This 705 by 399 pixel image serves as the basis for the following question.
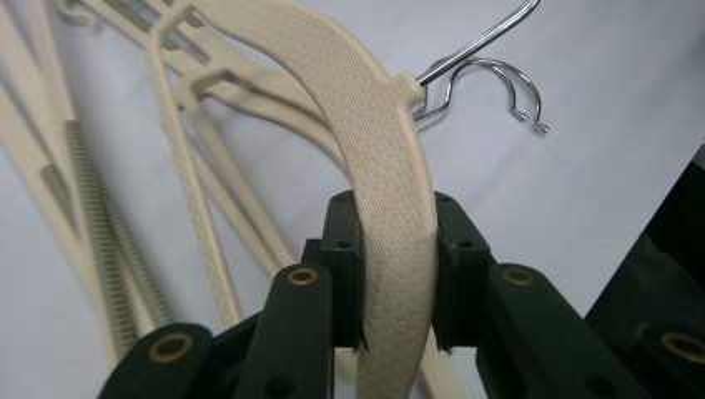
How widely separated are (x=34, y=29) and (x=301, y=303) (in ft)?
0.717

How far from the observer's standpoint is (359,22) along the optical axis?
0.643 feet

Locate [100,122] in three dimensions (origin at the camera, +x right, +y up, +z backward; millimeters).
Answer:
(-116, 36, -164)

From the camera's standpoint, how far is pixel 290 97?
0.554 feet

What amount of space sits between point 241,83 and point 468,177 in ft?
0.383

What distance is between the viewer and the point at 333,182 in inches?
6.34

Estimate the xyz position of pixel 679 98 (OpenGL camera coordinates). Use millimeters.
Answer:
(173, 54, -190)

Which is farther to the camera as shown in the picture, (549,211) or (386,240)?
(549,211)

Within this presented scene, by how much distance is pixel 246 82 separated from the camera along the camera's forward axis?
0.568ft

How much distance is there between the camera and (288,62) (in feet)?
0.286

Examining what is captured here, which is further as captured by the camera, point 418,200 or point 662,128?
point 662,128

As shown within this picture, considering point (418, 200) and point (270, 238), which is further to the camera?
point (270, 238)

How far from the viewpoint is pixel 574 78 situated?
0.626ft

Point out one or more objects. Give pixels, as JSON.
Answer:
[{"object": "silver wire hook", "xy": [476, 45]}]

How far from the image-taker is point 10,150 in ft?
0.507

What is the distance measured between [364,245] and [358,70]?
0.040 meters

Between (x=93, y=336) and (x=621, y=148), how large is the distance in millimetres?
245

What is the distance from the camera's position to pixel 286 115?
169 millimetres
